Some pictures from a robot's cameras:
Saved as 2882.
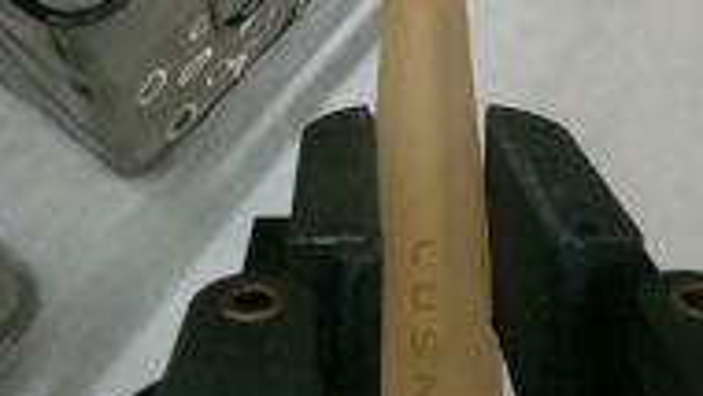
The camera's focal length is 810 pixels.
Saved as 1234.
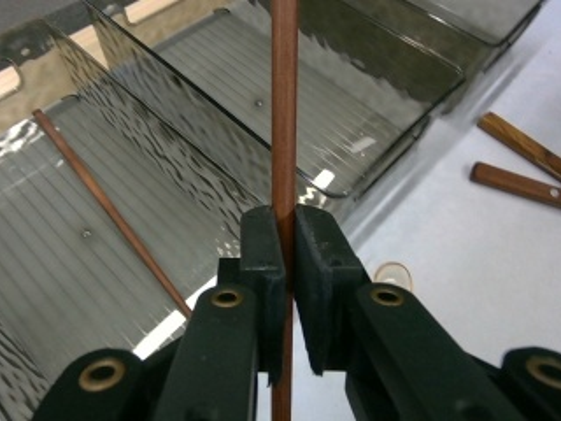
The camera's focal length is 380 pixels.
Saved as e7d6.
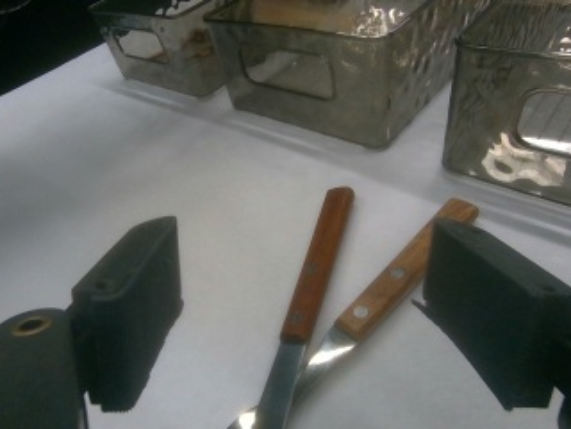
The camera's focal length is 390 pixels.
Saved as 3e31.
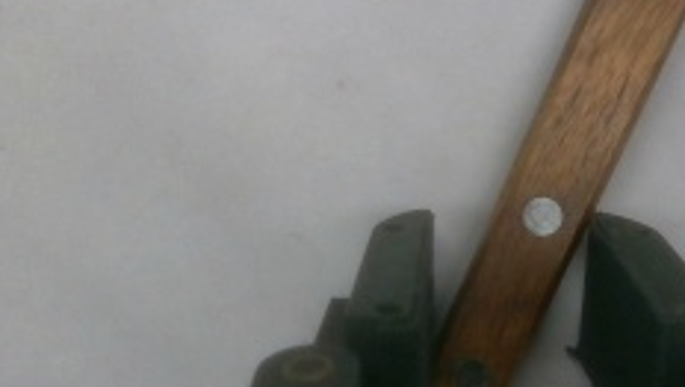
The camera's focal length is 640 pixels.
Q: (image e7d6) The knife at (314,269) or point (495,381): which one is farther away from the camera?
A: The knife at (314,269)
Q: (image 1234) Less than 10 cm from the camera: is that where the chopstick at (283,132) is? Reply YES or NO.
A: YES
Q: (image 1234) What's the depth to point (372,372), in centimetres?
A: 6.8 cm
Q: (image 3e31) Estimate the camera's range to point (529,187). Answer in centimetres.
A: 8.5 cm
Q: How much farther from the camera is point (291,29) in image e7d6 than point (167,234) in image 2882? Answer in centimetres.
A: 3.3 cm
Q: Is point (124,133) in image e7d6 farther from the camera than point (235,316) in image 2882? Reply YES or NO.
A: YES
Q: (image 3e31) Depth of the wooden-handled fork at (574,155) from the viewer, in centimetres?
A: 8.3 cm
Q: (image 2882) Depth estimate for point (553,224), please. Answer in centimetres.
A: 7.3 cm
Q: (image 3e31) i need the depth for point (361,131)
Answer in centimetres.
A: 11.3 cm
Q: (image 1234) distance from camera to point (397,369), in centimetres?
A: 5.5 cm
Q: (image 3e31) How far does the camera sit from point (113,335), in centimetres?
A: 12.1 cm
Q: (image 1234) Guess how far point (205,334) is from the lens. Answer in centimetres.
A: 6.1 cm
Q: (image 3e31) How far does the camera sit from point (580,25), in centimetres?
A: 8.5 cm
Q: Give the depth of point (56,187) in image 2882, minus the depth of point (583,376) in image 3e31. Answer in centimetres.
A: 10.2 cm
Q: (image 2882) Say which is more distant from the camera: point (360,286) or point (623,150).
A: Point (623,150)
